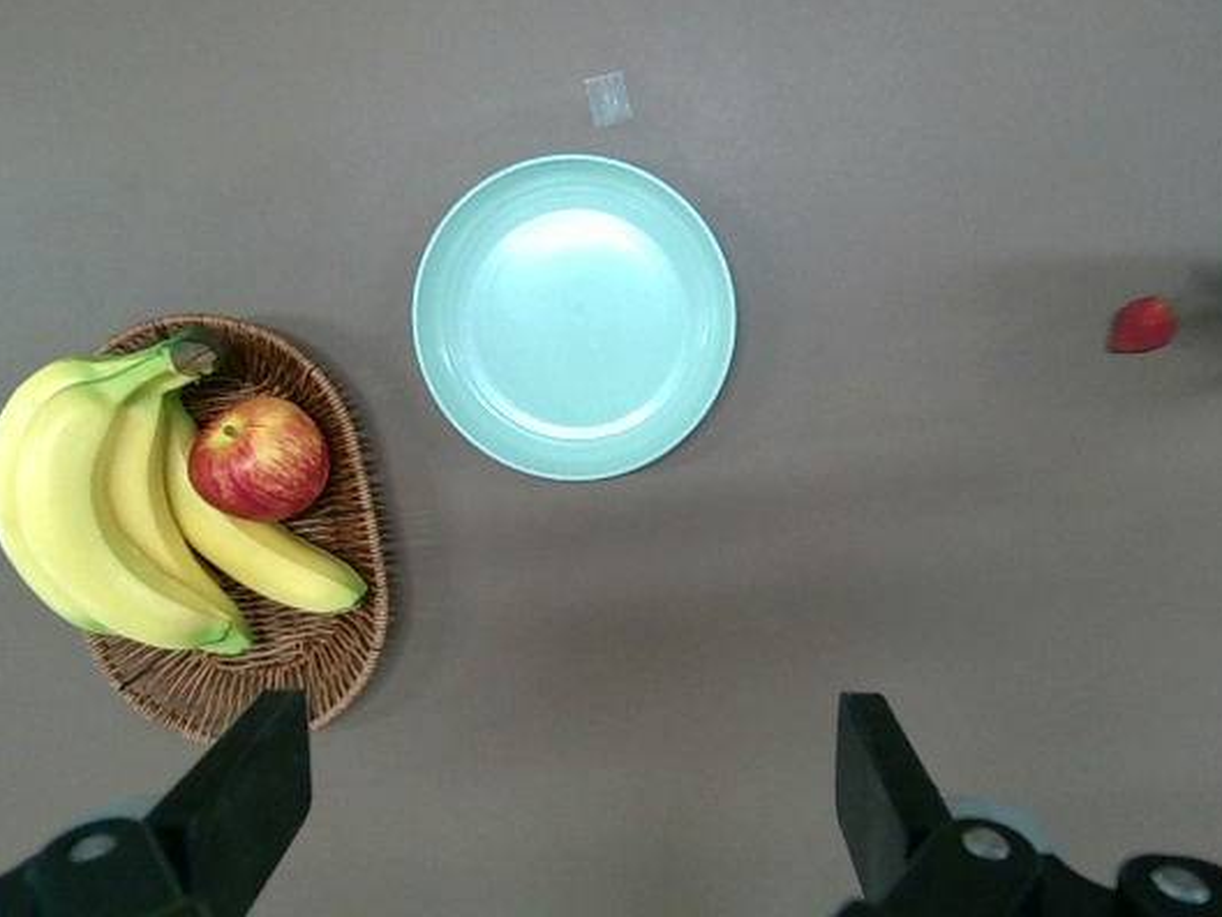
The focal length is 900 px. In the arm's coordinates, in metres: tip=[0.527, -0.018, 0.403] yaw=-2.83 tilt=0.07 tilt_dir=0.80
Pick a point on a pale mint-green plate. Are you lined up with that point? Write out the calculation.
Pale mint-green plate: at (571, 315)
Going straight down, the gripper lands at: (655, 395)
Offset right in the image ≈ -0.052 m
Offset up in the image ≈ 0.051 m
Image right, in the arm's axes = (cos(yaw), sin(yaw)) = (cos(-2.83), sin(-2.83)) = (-0.952, -0.307)
Image up, in the arm's axes = (-sin(yaw), cos(yaw)) = (0.307, -0.952)
Move = offset right × image right + offset up × image up = -0.052 × (-0.952, -0.307) + 0.051 × (0.307, -0.952) = (0.065, -0.033) m
Goal = tip + move = (0.527, -0.018) + (0.065, -0.033) = (0.592, -0.051) m
Distance to move = √(0.065² + (-0.033)²) = 0.073 m
Lined up (within 0.02 m)? 0.073 ≥ 0.02, so no
